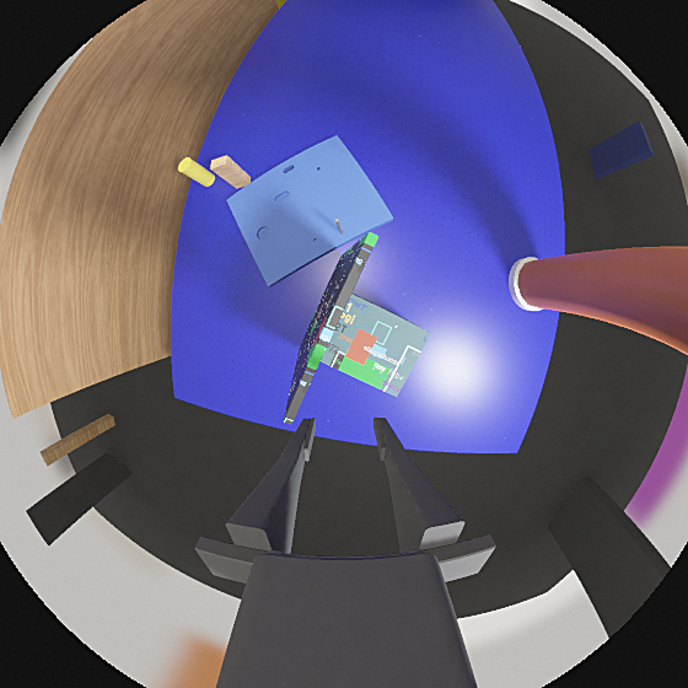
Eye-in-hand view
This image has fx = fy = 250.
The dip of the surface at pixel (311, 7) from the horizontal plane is 0°.
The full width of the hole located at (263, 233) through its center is 2 cm.
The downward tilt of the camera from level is 78°.
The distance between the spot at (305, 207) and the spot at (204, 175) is 21 cm.
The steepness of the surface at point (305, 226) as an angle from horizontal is 0°.
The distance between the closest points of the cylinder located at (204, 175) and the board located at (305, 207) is 7 cm.
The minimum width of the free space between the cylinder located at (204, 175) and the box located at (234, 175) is 6 cm.
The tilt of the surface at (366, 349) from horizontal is 0°.
